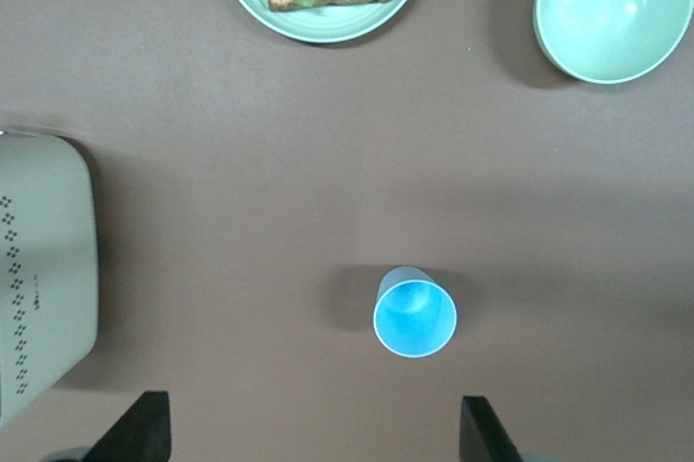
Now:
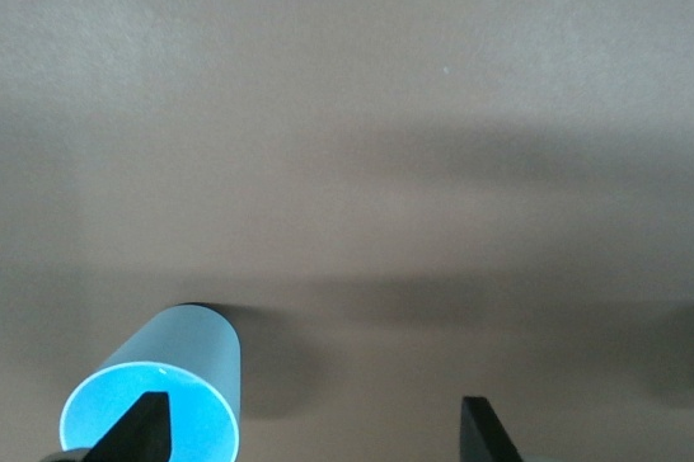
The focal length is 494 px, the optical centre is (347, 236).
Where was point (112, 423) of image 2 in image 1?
[379, 318]
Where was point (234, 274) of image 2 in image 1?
[433, 250]
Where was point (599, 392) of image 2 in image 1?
[634, 336]
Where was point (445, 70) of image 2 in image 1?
[554, 149]
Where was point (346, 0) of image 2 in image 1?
[507, 113]
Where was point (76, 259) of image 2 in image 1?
[352, 237]
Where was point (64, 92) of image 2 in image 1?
[362, 151]
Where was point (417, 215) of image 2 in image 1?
[534, 223]
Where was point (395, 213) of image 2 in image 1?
[522, 222]
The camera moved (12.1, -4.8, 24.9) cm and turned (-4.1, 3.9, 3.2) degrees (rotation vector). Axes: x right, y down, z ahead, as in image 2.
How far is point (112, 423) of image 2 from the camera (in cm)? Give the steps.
Match in image 1: (379, 318)
Lens distortion: small
Corrected for the turn = (379, 318) rotated by (4.1, -3.9, -3.2) degrees = (349, 281)
Disparity in x = 349 − 112 = 237 px
Pixels from centre = 349 − 347 = 2 px
Depth = (focal length × move right − pixels from centre × move ahead) / disparity = (494 × 12.1 − 2 × 24.9) / 237 = (5977.4 − 49.8) / 237 = 5927.6 / 237 = 25.0 cm
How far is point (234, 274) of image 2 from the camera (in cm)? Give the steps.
Match in image 1: (433, 250)
Lens distortion: small
Corrected for the turn = (433, 250) rotated by (4.1, -3.9, -3.2) degrees = (398, 211)
Disparity in x = 398 − 234 = 164 px
Pixels from centre = 398 − 347 = 51 px
Depth = (focal length × move right − pixels from centre × move ahead) / disparity = (494 × 12.1 − 51 × 24.9) / 164 = (5977.4 − 1269.9) / 164 = 4707.5 / 164 = 28.7 cm
